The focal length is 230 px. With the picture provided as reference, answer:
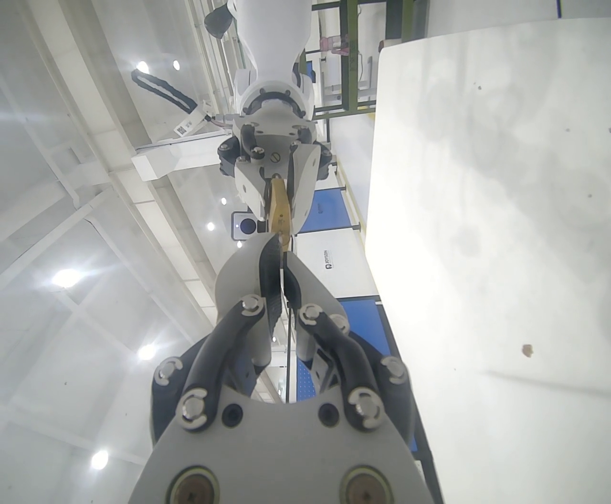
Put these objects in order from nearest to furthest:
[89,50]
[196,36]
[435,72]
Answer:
1. [435,72]
2. [89,50]
3. [196,36]

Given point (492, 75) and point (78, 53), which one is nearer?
point (492, 75)

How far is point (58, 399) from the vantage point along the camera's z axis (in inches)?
96.16

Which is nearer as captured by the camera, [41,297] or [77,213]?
[41,297]

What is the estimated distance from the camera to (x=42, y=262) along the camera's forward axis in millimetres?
2424

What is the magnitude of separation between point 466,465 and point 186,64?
575.5 centimetres

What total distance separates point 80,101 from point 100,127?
0.386 metres

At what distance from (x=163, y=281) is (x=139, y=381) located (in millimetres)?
1613

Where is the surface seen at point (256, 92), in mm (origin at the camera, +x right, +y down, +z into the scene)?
(-34, -167, 230)

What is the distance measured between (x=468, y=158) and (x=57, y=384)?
4052 millimetres

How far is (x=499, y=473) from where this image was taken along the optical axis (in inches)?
8.56

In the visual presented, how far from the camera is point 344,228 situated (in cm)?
368.9

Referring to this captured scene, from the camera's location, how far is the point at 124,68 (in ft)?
10.517

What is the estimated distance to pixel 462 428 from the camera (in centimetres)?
29.6

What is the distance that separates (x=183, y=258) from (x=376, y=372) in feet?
14.807

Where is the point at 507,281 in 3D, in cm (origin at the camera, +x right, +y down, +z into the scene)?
(21.8, 2.7, 21.5)

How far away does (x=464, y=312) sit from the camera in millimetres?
288

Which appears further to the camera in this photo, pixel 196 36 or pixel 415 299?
pixel 196 36

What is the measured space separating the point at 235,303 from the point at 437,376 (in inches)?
16.68

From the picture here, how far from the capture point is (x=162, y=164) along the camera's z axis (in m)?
3.604

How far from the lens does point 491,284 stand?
237 mm

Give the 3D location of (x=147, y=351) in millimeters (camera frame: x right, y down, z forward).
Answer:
(-2307, 1596, 3632)

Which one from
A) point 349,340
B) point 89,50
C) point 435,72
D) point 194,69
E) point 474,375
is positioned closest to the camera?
point 349,340
